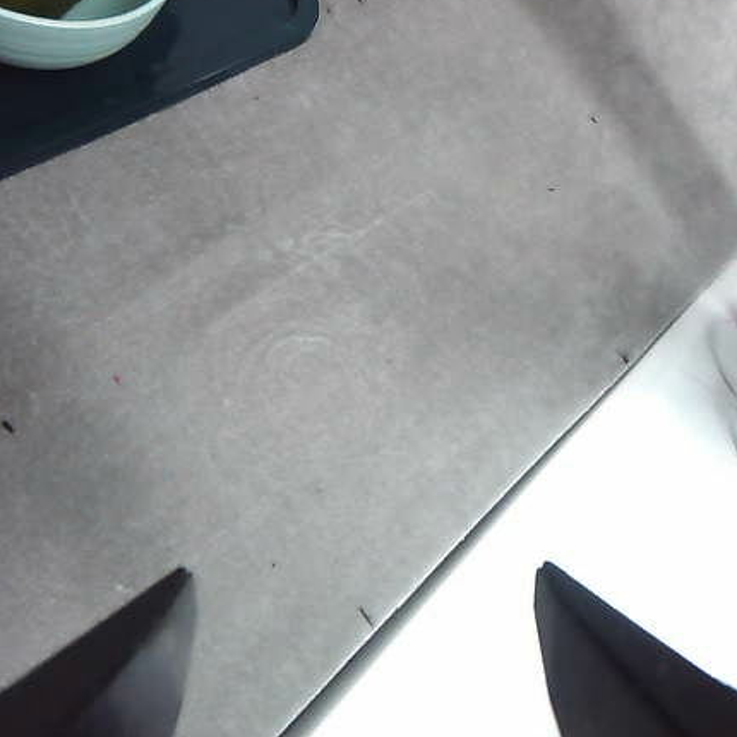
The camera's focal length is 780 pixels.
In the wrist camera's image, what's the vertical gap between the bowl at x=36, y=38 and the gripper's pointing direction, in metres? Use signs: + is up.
0.095
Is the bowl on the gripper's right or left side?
left
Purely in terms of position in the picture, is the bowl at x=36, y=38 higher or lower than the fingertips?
higher
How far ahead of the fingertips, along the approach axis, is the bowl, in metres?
0.215
